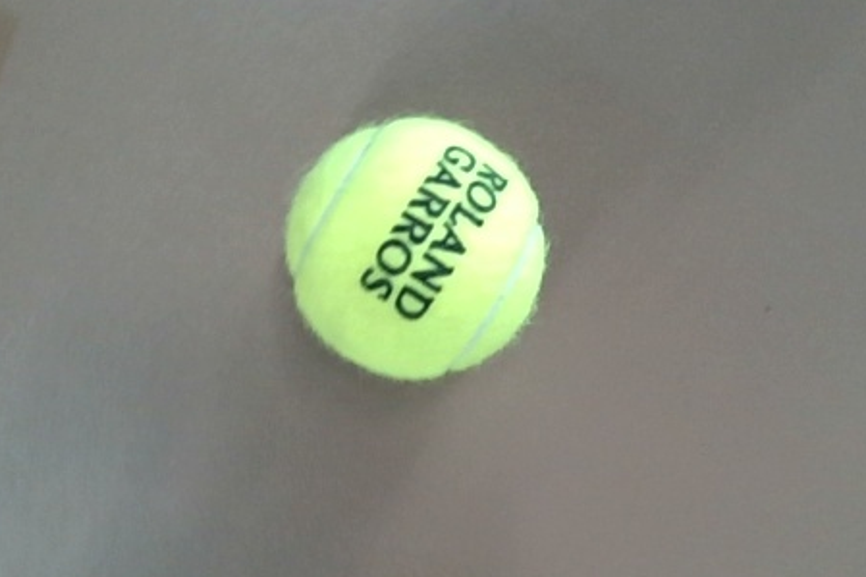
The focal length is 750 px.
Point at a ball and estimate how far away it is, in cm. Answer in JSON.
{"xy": [417, 249], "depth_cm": 16.6}
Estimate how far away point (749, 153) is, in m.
0.237
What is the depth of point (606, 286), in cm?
24.0
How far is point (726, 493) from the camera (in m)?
0.269
